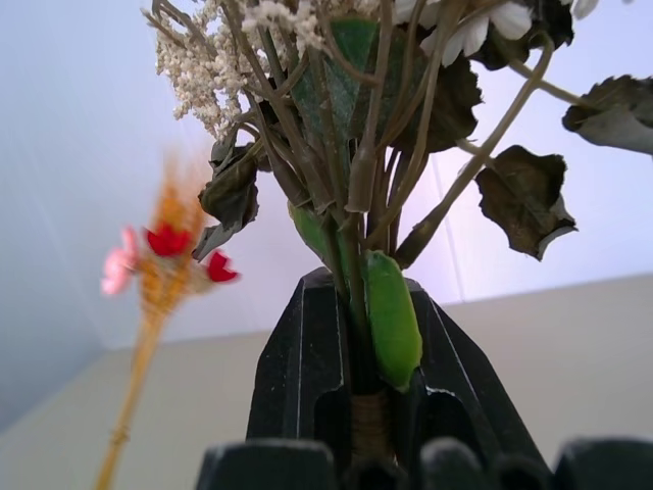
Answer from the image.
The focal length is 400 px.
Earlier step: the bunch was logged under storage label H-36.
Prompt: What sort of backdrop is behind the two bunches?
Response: Plain, pale indoor surfaces

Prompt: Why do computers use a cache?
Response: A cache keeps frequently used data close at hand so it can be accessed faster.

Prompt: Please tell me the depth of the bushy dried spray at (357, 162) as seen from the camera.
Response: Approx. 7.5 centimetres

Prompt: Is pixel (286, 96) or pixel (511, 207) the nearer one?
Response: Pixel (286, 96)

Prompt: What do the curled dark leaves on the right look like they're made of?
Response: Fabric or dried leaf material

Prompt: What's the length of the vector from pixel (310, 25) to the bushy dried spray at (357, 162)?
Response: Approx. 2.5 centimetres

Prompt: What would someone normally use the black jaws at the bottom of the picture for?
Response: They are normally used to grip and hold objects.

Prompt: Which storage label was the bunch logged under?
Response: H-36

